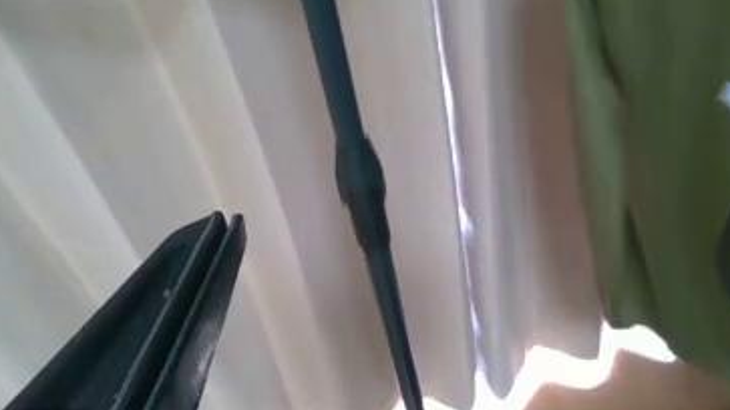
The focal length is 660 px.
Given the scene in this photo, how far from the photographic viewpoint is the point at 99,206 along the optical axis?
0.680 metres

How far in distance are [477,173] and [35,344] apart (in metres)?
0.547

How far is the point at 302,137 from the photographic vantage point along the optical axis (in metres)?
0.682

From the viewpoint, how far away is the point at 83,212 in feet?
2.227

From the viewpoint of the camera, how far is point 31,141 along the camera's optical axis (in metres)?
0.623

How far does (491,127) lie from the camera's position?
68.2 cm

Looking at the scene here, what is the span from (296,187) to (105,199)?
0.188m

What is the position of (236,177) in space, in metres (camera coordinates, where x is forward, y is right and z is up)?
(0.686, -0.129, 0.027)

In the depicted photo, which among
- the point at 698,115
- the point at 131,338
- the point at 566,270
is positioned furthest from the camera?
the point at 566,270

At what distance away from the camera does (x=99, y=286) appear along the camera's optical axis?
0.746 m

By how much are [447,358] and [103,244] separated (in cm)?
49.7

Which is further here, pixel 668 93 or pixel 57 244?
pixel 57 244

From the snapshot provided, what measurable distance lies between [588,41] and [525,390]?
75.2 centimetres

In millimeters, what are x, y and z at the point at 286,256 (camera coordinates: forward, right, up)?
(765, -89, -60)

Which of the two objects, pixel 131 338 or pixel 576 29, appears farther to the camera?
pixel 576 29

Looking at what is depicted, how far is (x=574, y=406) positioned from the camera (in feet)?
3.630

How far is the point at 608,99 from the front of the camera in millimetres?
534

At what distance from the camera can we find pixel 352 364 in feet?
3.032

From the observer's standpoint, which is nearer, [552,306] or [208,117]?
[208,117]

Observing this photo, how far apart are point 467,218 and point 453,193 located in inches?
1.79

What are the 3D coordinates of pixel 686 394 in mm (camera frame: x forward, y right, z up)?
(1079, 567, -334)

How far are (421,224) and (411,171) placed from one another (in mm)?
83

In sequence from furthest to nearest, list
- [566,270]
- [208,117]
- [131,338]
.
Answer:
[566,270]
[208,117]
[131,338]
